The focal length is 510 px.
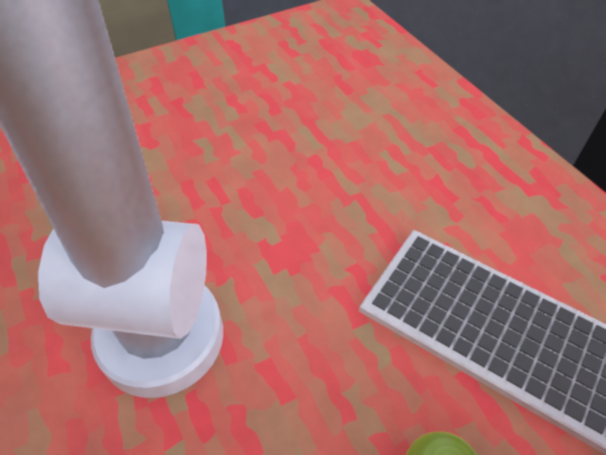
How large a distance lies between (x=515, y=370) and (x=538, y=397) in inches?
1.22

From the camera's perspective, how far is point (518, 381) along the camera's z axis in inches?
19.53

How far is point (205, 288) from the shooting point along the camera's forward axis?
54.5 cm

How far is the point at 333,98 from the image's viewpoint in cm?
80.1

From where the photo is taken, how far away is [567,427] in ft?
1.555

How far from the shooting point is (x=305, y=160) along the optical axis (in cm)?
71.4

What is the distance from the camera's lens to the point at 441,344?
1.719 feet

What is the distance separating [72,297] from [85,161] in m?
0.141

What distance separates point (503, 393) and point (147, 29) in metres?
1.329

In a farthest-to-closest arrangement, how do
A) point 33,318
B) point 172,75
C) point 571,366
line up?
1. point 172,75
2. point 33,318
3. point 571,366

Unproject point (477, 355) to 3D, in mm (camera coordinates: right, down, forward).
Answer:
(177, 130, 513)

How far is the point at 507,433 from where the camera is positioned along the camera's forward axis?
1.581 ft

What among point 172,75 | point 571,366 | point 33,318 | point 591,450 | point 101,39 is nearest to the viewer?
point 101,39

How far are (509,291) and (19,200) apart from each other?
62.4 cm

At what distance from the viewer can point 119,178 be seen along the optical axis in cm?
33.4

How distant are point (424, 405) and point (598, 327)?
20.6 cm

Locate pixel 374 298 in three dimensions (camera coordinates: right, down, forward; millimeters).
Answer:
(79, 78, 559)

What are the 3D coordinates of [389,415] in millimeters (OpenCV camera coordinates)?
(84, 183, 493)

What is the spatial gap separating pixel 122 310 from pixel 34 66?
0.204 metres

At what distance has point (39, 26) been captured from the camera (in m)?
0.250

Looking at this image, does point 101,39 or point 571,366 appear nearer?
point 101,39
